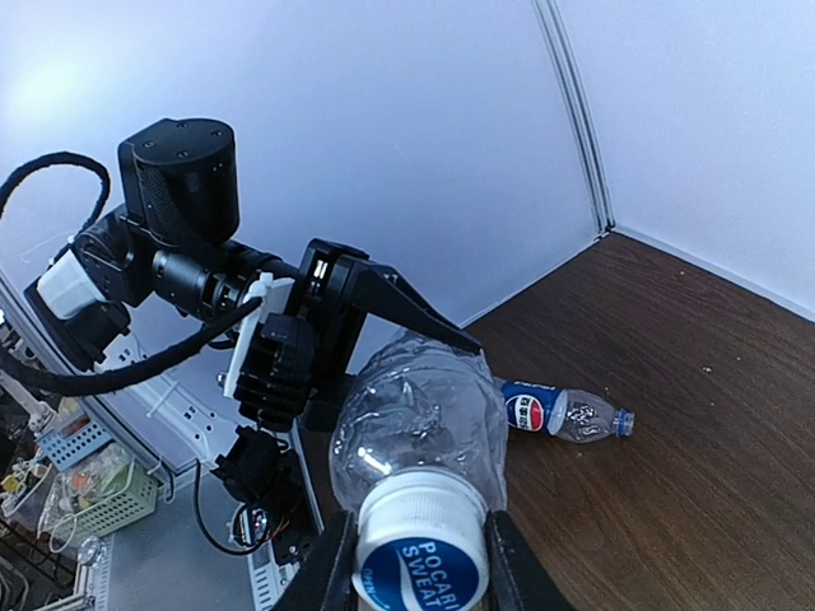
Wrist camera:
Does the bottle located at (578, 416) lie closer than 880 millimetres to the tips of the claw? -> Yes.
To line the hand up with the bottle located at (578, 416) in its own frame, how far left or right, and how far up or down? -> 186 millimetres to the right / 216 millimetres down.
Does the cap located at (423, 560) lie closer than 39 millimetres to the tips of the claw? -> Yes.
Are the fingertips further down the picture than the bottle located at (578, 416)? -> Yes.
